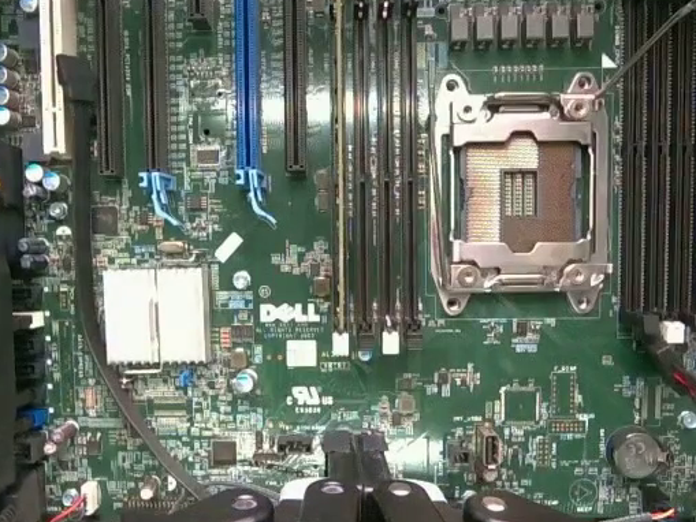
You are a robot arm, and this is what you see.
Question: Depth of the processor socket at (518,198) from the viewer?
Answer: 23.8 centimetres

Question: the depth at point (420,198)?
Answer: 23.8 centimetres

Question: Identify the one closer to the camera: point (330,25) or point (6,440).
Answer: Point (6,440)

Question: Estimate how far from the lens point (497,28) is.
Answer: 23.8 centimetres

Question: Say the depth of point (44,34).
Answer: 22.3 centimetres

